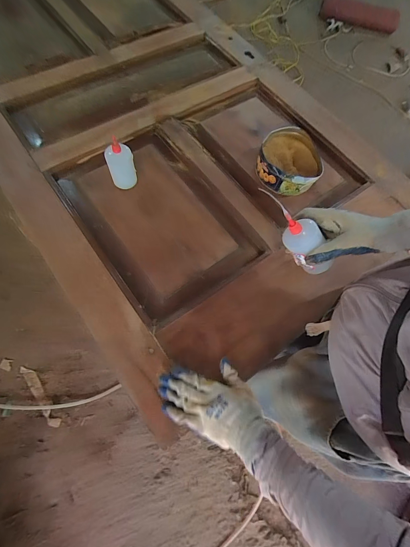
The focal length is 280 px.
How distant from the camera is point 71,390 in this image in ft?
3.777

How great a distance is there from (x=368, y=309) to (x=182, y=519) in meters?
1.077

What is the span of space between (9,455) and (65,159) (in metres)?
1.097

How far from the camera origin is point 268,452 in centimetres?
37.0

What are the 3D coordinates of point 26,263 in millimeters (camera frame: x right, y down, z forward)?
(-825, -44, 1307)

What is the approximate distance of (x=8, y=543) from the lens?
3.080 feet

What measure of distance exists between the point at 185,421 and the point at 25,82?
88.1 cm

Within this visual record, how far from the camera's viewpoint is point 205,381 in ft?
1.549

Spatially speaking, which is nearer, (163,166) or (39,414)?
(163,166)

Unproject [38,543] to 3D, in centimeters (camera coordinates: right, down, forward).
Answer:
(-55.5, 89.7, 94.1)

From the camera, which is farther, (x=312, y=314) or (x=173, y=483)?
(x=173, y=483)

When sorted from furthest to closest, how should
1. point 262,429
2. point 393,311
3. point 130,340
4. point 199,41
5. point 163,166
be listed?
point 199,41 > point 163,166 > point 130,340 > point 262,429 > point 393,311

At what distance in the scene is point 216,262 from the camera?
0.596m

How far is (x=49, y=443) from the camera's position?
1071mm

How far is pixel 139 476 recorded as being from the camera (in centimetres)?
103.7

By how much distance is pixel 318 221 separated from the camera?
424 millimetres

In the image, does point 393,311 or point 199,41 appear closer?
point 393,311

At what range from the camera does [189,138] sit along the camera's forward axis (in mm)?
719

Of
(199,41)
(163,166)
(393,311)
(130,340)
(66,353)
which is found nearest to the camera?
(393,311)

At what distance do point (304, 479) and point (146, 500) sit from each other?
943mm

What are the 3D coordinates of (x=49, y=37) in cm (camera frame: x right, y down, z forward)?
(-46.9, -71.2, 85.3)

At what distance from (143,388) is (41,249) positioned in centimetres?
35.8

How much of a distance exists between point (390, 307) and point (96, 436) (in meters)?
1.126
